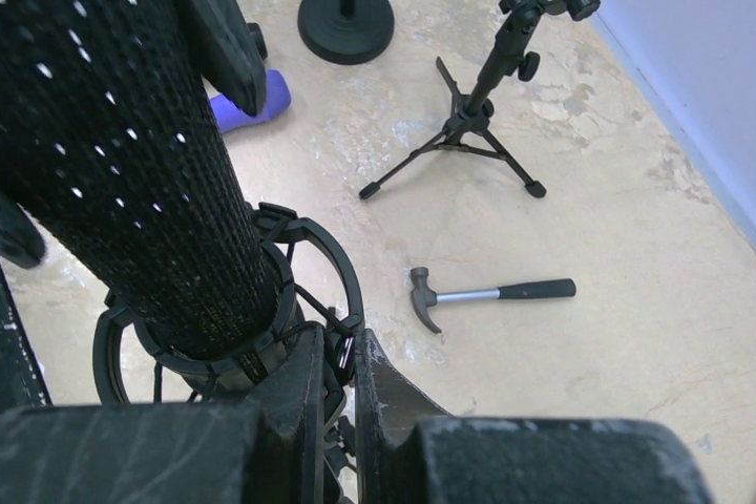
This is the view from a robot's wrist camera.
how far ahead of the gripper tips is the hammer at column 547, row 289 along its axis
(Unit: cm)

20

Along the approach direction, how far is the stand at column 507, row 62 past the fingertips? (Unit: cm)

26

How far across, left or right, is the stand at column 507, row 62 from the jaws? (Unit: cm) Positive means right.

12

